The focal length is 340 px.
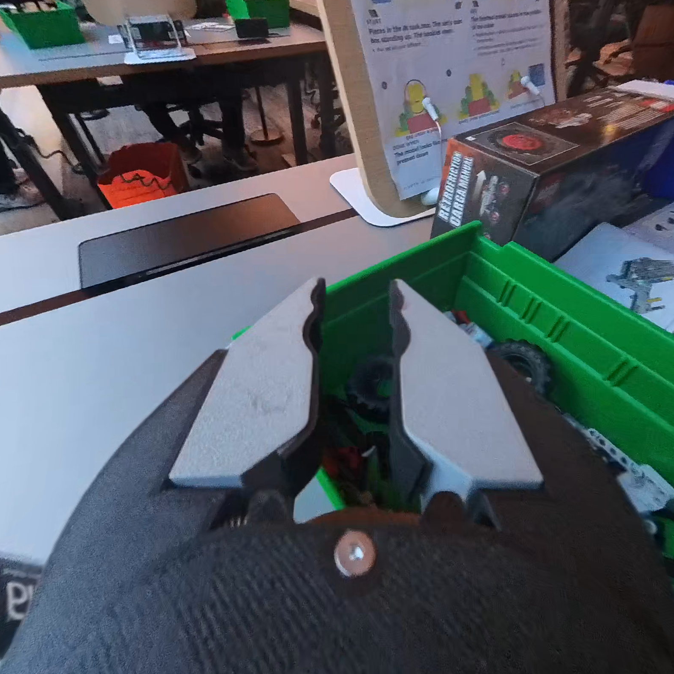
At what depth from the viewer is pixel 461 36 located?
32.2 cm

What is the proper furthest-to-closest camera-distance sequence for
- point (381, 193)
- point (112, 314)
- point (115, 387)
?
point (112, 314)
point (381, 193)
point (115, 387)

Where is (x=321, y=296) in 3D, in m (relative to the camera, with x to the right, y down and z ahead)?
(-0.005, -0.015, 0.122)

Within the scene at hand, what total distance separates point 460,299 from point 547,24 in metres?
0.371

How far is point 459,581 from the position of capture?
0.049 meters

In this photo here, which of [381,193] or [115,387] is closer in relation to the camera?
[115,387]

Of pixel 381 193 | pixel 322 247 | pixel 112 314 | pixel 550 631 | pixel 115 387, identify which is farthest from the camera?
pixel 322 247

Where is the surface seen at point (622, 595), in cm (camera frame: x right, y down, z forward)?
(4.1, 3.7, 4.9)

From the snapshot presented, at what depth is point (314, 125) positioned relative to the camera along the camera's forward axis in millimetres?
2534

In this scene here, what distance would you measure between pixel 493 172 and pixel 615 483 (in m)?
0.270

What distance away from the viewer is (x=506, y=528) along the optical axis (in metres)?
0.057

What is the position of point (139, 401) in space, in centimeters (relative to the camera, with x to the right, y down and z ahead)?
(-16.0, 5.1, 29.6)

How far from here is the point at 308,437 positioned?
0.073 metres

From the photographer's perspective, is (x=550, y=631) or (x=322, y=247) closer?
(x=550, y=631)

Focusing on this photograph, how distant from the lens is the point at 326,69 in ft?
5.610

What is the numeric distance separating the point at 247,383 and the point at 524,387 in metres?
0.067

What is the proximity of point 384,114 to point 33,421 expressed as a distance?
0.392 m

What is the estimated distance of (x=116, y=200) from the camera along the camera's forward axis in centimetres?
154.9

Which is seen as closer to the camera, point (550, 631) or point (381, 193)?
point (550, 631)

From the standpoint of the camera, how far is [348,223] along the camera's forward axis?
17.64 inches

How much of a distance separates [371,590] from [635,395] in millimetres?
257

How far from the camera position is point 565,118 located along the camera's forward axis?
0.304 meters
